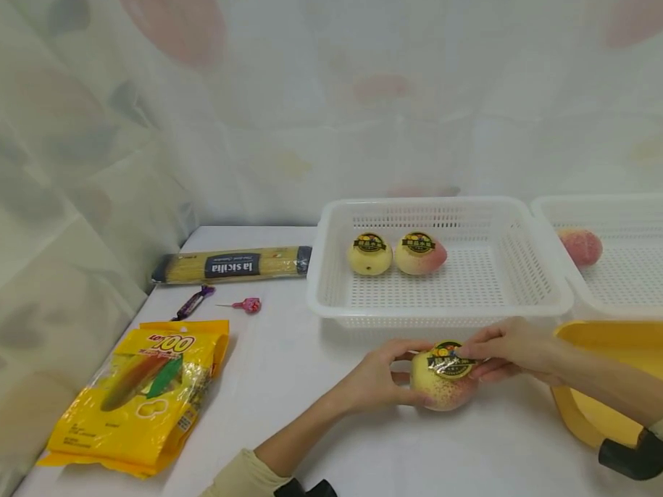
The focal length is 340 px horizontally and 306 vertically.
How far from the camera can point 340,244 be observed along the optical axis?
616 millimetres

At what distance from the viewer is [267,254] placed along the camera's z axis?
2.081ft

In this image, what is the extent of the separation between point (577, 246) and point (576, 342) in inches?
7.12

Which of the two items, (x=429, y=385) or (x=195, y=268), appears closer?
(x=429, y=385)

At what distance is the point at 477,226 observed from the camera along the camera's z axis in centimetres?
61.0

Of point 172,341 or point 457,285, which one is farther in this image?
point 457,285

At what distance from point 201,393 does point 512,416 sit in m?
0.393

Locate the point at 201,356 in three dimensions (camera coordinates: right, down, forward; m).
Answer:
(-0.170, 0.159, 0.473)

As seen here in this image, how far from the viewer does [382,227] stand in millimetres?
631

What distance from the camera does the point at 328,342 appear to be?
519 mm

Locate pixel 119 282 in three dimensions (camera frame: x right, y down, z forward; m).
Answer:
(-0.324, 0.059, 0.572)

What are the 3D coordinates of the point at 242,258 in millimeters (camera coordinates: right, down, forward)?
(-158, 21, 638)

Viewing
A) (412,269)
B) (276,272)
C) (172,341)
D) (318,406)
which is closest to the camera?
(318,406)

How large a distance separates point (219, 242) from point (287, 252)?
109.8 cm

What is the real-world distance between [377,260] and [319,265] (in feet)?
0.368

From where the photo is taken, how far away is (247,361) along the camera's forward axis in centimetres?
51.9

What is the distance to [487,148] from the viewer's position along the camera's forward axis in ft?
1.808

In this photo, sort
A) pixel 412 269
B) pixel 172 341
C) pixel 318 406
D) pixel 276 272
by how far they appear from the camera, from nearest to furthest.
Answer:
1. pixel 318 406
2. pixel 172 341
3. pixel 412 269
4. pixel 276 272

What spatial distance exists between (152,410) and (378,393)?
27.3 cm

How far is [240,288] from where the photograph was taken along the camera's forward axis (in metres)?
0.632

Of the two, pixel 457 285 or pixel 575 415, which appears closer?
pixel 575 415

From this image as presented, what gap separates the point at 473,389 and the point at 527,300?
0.182 metres

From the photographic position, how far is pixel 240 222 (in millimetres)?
804
